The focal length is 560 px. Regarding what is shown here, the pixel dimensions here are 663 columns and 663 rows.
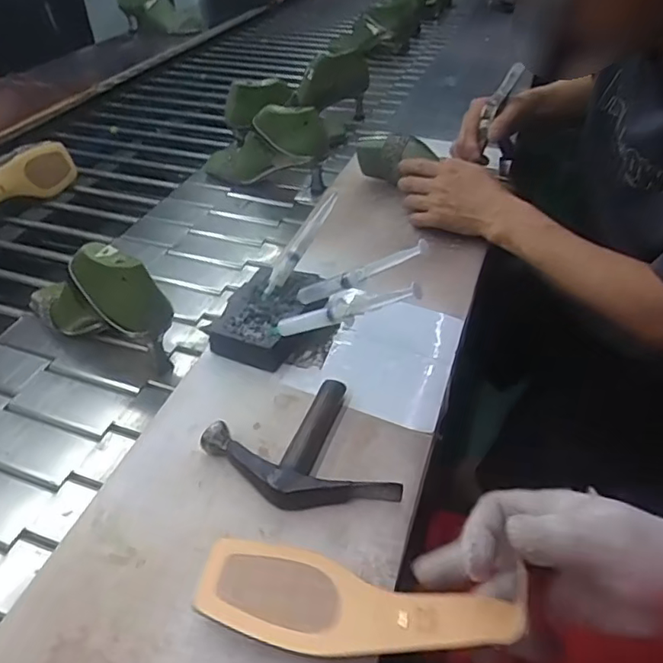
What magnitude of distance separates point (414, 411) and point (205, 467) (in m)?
0.198

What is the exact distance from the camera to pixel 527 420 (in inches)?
35.62

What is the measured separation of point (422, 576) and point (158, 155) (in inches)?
38.33

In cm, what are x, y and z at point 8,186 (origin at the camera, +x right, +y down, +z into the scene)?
(-51.9, -23.3, 90.1)

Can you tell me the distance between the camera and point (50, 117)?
1230 mm

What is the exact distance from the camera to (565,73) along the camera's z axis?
34.60 inches

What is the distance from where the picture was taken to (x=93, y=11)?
218.5 cm

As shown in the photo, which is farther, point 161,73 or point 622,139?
point 161,73

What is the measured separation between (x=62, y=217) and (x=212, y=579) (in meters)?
0.741

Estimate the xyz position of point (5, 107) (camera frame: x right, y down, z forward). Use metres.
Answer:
(-0.766, -0.527, 1.321)

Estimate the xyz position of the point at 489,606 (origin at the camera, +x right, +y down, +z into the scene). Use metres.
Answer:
(0.105, 0.182, 0.373)

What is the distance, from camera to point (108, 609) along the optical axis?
0.394 m

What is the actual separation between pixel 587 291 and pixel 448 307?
0.164 metres

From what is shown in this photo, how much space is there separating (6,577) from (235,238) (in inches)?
21.61

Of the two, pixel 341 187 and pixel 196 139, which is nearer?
pixel 341 187

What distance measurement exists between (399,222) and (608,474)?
52.2 cm

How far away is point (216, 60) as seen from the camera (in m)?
1.706

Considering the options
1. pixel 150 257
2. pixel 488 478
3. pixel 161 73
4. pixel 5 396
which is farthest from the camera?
pixel 161 73

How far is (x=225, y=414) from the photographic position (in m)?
0.520

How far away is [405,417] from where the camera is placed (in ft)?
1.721

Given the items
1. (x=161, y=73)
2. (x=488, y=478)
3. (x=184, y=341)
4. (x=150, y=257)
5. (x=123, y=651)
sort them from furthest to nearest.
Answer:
(x=161, y=73), (x=488, y=478), (x=150, y=257), (x=184, y=341), (x=123, y=651)

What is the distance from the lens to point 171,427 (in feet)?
1.674

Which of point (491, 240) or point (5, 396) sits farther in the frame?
point (491, 240)
